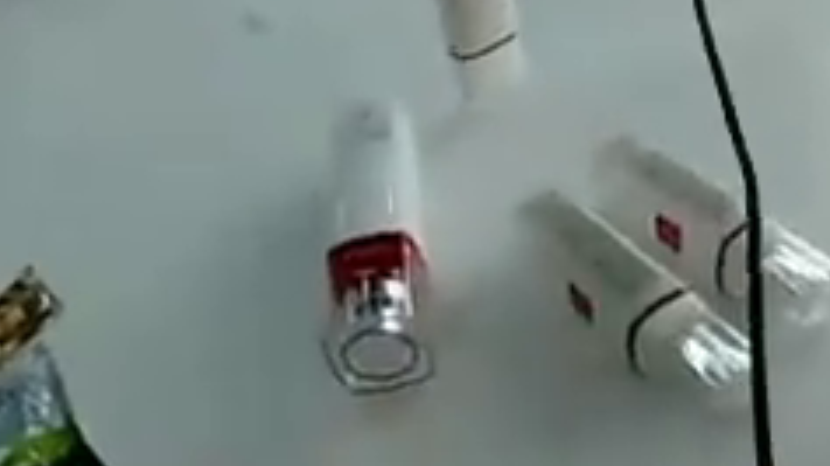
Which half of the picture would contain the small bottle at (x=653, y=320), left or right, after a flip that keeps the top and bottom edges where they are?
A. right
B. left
B
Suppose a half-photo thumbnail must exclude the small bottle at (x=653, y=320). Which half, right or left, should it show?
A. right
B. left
B
